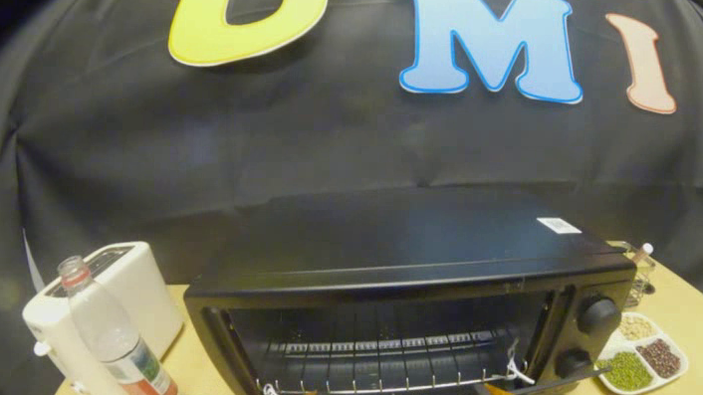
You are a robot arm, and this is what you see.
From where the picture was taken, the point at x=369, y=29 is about 45 cm away.
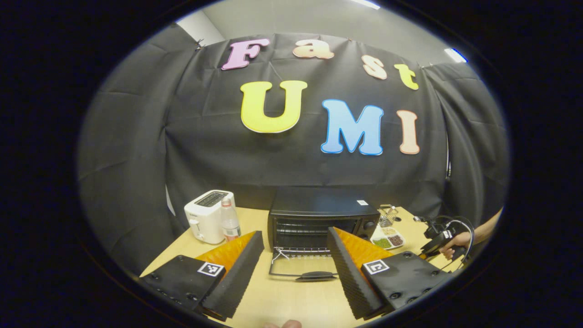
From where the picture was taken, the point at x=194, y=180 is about 72 cm away.
